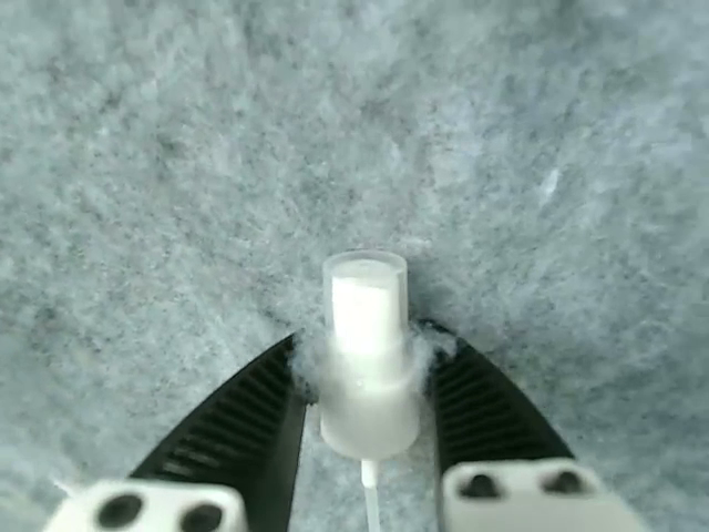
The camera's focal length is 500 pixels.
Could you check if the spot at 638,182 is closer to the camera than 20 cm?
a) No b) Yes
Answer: b) Yes
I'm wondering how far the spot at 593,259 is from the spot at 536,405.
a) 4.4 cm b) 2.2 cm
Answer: a) 4.4 cm
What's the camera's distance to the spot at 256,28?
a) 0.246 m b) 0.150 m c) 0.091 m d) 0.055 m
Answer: c) 0.091 m
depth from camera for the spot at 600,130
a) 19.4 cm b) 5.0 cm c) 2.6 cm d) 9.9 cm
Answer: d) 9.9 cm
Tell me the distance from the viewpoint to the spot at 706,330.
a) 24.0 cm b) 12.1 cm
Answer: b) 12.1 cm
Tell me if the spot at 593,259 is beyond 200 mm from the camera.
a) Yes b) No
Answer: b) No
